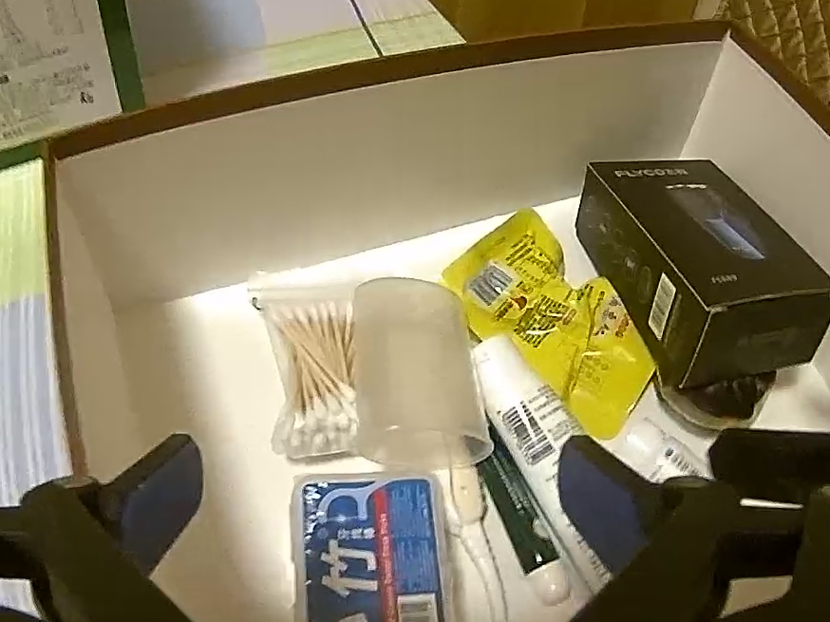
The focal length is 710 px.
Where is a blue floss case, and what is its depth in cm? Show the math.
Location: (370, 558)
Edge pixels: (296, 559), (442, 559)
Span in the image = 442 − 296 = 146 px
True span ≈ 5.2 cm
Distance = focal length × true span ÷ span in the image = 710 × 5.2 ÷ 146 = 25.3 cm
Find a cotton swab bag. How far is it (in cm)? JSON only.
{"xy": [307, 372], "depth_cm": 29.8}
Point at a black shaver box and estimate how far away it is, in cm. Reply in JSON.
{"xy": [706, 264], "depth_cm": 27.7}
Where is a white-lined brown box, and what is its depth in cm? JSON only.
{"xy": [388, 126], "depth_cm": 30.6}
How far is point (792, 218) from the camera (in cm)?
32.4
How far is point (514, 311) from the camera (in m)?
0.33
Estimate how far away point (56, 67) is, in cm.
36.5
